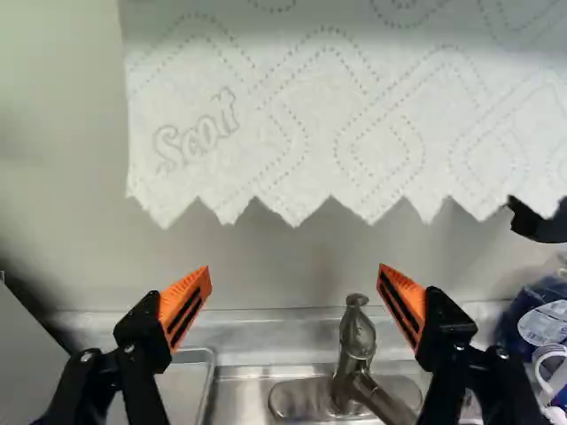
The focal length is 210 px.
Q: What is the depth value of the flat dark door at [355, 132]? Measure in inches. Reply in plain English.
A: I don't see the flat dark door anywhere in the frame.
